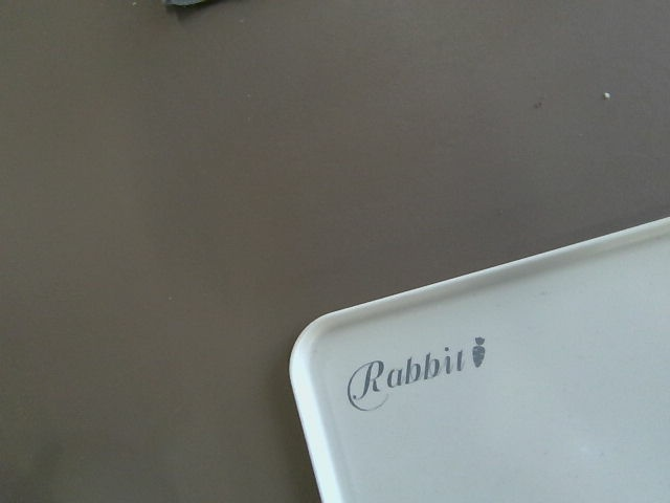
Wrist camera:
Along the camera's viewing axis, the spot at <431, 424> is 285mm out.
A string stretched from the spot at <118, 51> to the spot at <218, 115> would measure 94mm.
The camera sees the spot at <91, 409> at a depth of 334mm.
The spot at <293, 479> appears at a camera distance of 302mm.
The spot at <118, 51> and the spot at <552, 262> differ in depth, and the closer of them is the spot at <552, 262>.
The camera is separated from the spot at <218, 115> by 328mm.
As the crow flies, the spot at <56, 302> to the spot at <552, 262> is 331mm.
